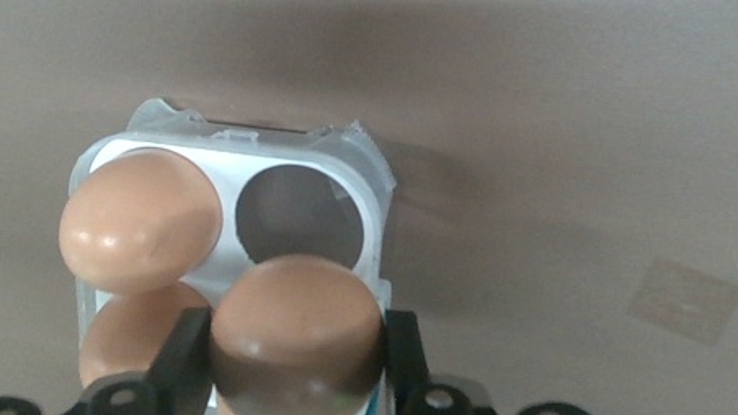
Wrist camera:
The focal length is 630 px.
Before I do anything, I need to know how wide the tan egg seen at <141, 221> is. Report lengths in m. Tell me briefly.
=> The tan egg seen at <141, 221> is approximately 0.046 m in width.
